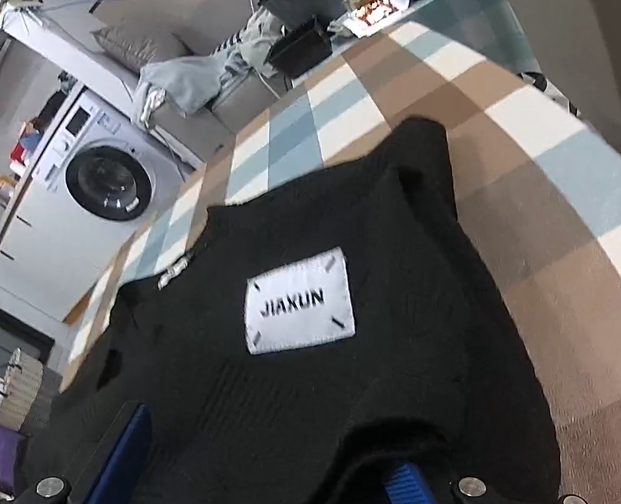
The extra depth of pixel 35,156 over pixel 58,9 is 1.2ft.
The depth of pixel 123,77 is 6.3ft.
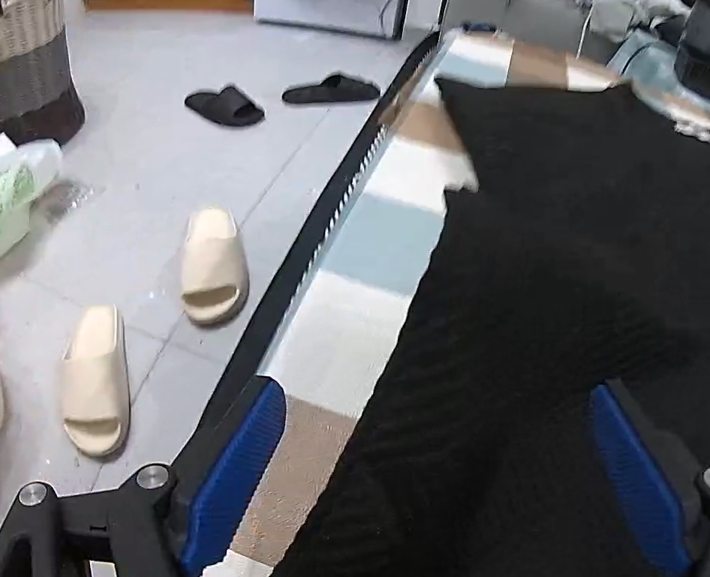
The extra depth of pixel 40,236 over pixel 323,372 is 2.8ft.
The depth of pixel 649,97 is 1.5ft.
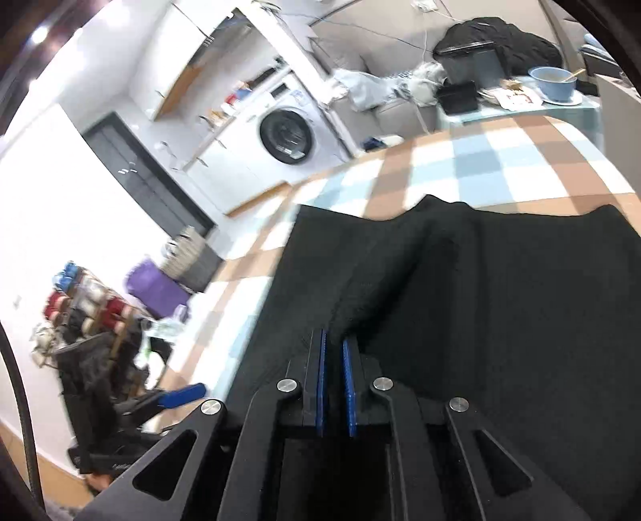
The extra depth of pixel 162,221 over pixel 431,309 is 9.4ft.
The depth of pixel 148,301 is 4.6ft.
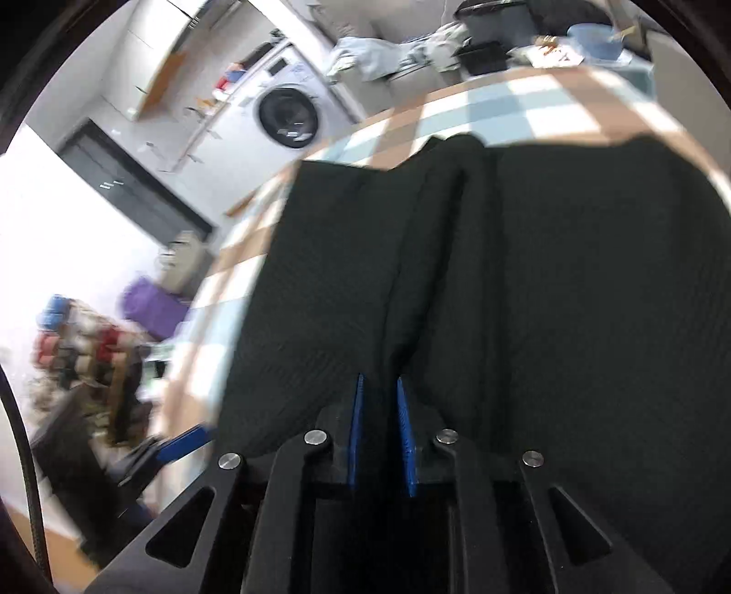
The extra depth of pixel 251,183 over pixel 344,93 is 4.2ft.
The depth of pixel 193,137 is 7.1ft.
